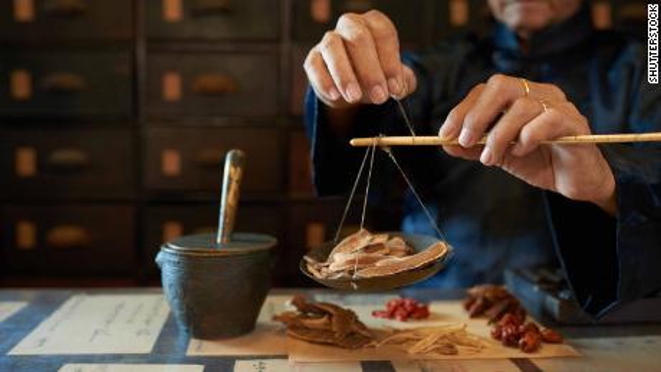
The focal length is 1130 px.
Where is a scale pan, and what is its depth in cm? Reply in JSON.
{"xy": [381, 279], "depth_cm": 101.1}
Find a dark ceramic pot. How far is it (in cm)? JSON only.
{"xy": [216, 282], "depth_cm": 110.7}
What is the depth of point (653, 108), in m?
1.519
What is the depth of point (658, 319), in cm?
117.7
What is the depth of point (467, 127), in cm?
106.2
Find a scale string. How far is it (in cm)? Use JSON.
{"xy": [364, 211], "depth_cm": 114.4}
